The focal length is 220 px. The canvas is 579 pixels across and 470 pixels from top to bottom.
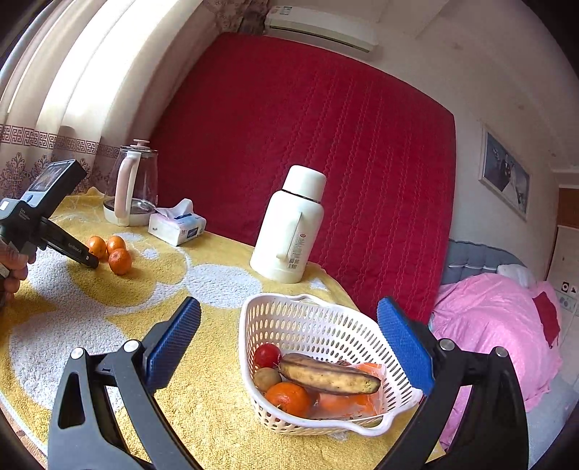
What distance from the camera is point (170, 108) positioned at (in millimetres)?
1006

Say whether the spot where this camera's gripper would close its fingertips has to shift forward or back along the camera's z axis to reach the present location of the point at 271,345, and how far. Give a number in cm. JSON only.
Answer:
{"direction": "forward", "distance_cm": 9.5}

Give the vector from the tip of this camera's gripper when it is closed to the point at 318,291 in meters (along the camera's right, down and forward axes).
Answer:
(0.067, 0.083, 0.343)

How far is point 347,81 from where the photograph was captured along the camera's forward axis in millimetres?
1054

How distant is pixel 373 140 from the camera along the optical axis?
1.048 m

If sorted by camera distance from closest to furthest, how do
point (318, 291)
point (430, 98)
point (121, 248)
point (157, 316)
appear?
point (157, 316) → point (121, 248) → point (318, 291) → point (430, 98)

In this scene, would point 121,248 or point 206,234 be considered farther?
point 206,234

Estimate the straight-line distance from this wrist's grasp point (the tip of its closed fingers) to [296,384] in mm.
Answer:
98

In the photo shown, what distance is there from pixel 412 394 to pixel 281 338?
0.163 metres

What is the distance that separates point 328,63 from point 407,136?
0.660 meters

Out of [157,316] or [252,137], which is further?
[252,137]

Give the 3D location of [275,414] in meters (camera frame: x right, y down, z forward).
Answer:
(-0.006, 0.100, 0.097)

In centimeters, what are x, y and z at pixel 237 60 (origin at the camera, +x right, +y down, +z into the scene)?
(-30.6, -108.9, 102.7)

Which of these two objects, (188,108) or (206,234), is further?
(188,108)

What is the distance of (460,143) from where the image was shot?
4.305ft

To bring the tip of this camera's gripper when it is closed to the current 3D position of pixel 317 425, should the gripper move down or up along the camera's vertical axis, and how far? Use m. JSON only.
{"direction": "down", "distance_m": 0.073}

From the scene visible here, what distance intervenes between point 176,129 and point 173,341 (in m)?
1.250

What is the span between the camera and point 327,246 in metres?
1.000

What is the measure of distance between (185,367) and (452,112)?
2229 millimetres

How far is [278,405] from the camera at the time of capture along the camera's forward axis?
14.4 cm

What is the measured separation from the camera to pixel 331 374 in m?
0.149

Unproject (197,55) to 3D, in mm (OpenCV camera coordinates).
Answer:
(-563, -1144, 963)

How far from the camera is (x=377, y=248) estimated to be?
39.56 inches

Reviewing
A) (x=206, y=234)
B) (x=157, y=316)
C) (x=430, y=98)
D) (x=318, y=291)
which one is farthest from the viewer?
(x=430, y=98)

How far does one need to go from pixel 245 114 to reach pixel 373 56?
1.212 meters

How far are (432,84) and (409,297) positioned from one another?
5.749 ft

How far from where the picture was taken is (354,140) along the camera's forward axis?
1043mm
